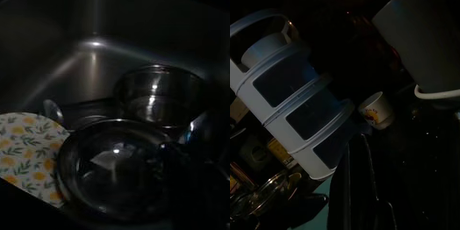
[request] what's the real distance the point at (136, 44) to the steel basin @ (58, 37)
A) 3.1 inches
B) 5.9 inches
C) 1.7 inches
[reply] B
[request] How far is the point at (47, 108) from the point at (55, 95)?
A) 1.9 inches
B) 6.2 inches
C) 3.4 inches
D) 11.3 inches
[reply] A
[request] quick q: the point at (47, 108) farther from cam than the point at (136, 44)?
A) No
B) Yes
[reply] A
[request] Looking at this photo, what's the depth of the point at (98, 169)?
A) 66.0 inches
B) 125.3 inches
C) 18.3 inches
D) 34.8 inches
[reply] C
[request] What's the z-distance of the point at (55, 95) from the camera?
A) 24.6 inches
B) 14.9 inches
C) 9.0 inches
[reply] A
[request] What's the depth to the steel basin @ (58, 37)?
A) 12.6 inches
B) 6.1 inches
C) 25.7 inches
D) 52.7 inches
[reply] C
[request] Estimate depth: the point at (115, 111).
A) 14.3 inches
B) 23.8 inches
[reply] B
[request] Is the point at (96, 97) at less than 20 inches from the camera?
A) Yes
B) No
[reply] B
